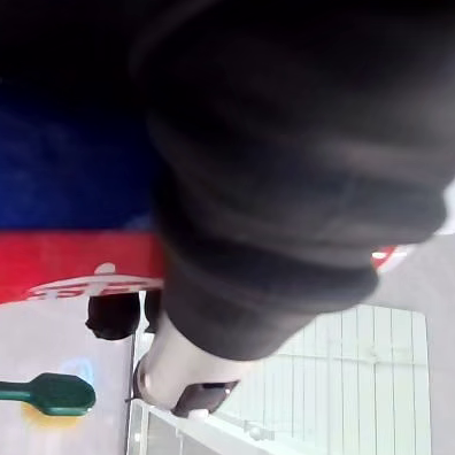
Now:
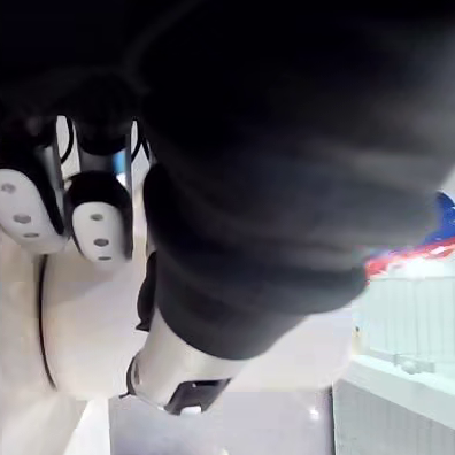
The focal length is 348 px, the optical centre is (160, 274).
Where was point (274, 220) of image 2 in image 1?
on the gripper
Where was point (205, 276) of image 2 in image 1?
on the gripper
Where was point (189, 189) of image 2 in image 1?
on the gripper
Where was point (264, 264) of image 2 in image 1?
on the gripper
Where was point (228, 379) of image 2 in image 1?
on the gripper
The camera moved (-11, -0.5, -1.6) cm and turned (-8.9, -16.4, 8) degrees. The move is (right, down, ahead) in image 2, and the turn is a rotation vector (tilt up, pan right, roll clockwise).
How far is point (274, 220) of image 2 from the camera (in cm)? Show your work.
Match in image 1: it moves with the camera, so can't triangulate
Estimated depth ≈ 6.1 cm
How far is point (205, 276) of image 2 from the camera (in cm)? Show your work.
Match in image 1: it moves with the camera, so can't triangulate
Estimated depth ≈ 7.1 cm
